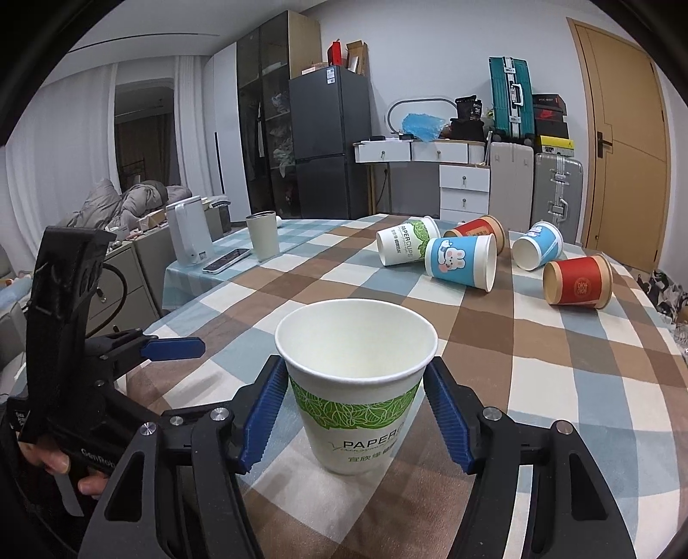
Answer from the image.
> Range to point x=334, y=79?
59.7 in
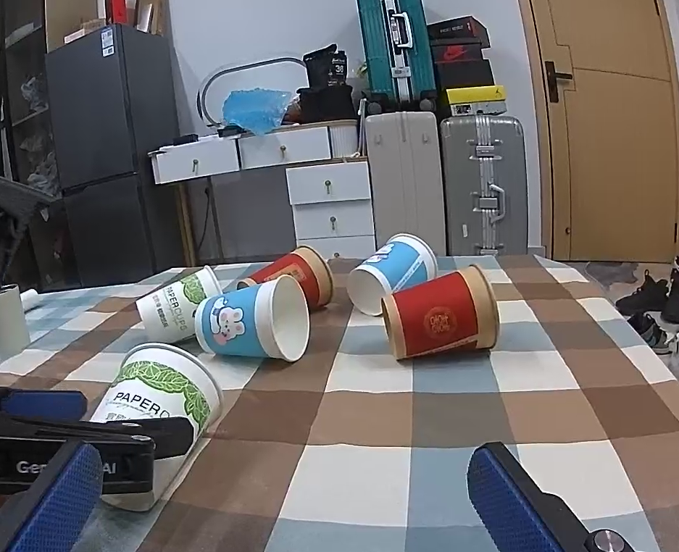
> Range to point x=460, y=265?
25.1 in
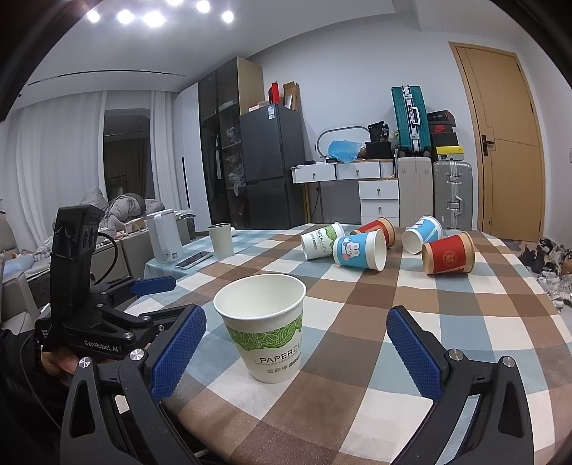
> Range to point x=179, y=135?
107.8 in
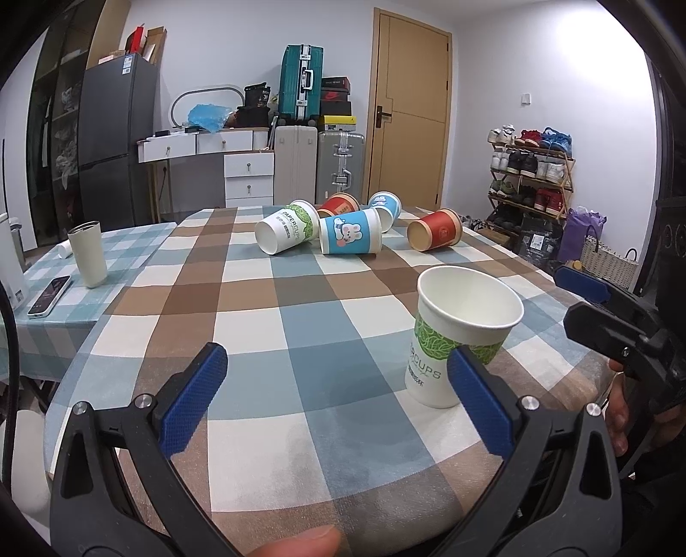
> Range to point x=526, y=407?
2.4 in
